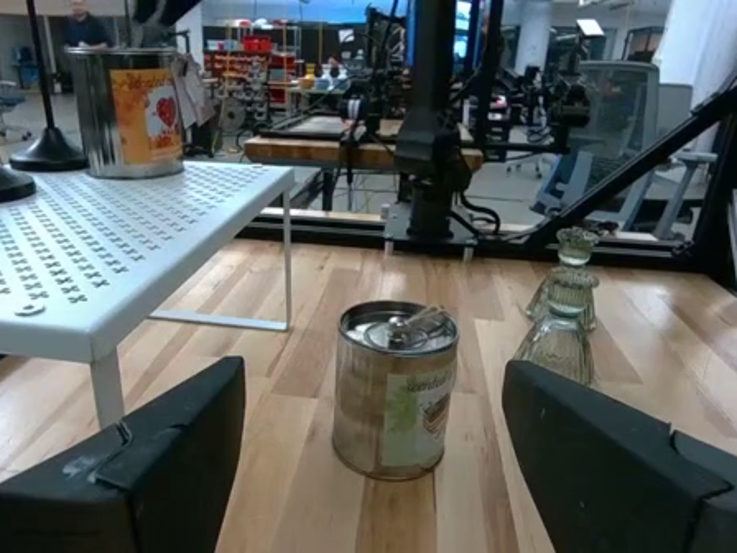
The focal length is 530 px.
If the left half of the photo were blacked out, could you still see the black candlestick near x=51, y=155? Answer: no
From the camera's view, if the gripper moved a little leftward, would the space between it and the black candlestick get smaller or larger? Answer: smaller
